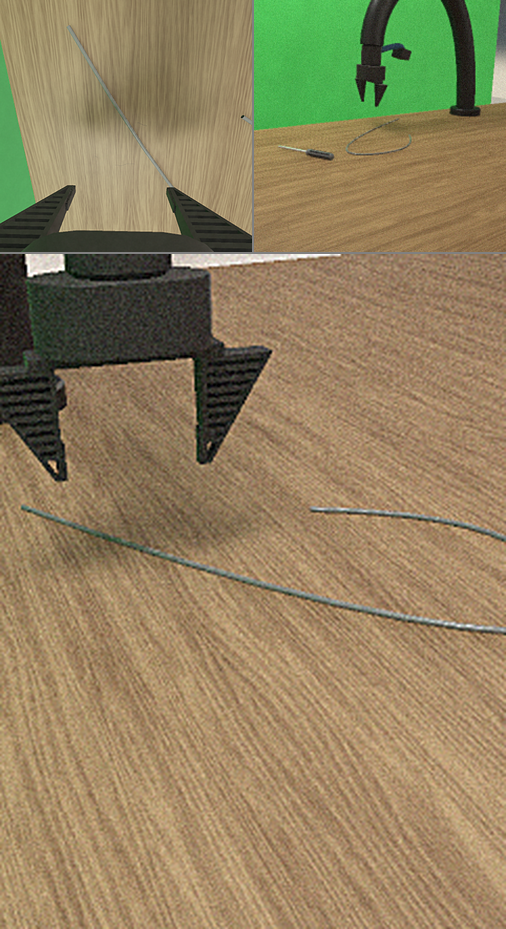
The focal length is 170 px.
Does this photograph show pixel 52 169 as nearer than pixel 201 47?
No

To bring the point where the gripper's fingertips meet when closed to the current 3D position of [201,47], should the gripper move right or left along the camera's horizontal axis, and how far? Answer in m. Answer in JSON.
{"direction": "right", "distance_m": 0.068}

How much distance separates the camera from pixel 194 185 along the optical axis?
189mm

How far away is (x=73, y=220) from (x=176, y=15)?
0.239 m

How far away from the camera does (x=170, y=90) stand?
6.23 inches

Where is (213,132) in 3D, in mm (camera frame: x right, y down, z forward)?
(86, 6, 170)

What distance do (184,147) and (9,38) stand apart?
0.190 meters

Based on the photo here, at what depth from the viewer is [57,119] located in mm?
168

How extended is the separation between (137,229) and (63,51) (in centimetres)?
21.1

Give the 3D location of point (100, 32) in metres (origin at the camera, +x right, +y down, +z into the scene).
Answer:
(-0.022, -0.079, 0.144)

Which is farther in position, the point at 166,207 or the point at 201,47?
the point at 166,207

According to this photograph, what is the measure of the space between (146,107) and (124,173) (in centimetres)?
7.6

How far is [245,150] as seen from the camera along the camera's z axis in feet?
0.575

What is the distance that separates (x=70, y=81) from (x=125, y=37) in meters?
0.062

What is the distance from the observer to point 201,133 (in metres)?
0.171

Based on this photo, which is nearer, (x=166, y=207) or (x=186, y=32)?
(x=186, y=32)

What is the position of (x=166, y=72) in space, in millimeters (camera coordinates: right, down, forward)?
(36, -47, 154)

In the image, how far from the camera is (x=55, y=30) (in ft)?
0.474

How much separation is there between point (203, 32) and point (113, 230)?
0.230m

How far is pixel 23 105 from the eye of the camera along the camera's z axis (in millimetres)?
164

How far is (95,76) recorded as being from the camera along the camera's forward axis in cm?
15.5

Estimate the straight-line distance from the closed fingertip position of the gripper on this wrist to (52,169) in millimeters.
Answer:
99

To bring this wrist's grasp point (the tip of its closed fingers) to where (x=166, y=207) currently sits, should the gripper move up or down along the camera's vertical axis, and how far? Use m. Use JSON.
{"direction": "down", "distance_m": 0.048}

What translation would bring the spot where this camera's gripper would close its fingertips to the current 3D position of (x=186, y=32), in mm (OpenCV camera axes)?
(54, -123, 21)

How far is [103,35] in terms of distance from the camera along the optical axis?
0.145 m
